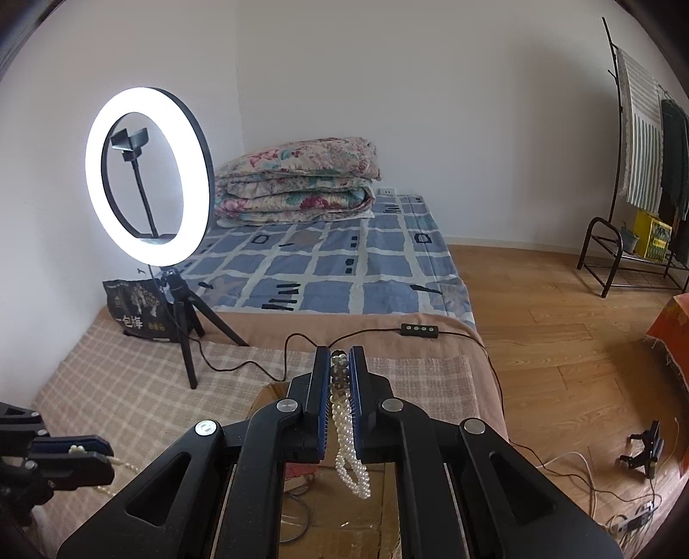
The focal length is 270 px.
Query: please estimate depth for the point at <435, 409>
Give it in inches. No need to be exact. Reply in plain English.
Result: The point at <435, 409> lies at roughly 13 inches from the camera.
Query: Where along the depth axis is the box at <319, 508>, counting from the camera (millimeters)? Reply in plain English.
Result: The box at <319, 508> has a depth from the camera of 221 millimeters.
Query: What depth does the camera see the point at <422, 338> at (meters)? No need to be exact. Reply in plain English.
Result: In camera coordinates, the point at <422, 338> has a depth of 0.45 meters.
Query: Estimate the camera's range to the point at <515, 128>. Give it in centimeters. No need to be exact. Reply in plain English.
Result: The estimated depth of the point at <515, 128> from the camera is 104 centimeters.
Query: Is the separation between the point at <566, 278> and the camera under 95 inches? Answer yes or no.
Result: Yes
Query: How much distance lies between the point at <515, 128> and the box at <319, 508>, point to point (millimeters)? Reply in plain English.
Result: Taking depth into account, the point at <515, 128> and the box at <319, 508> are 1715 millimeters apart.
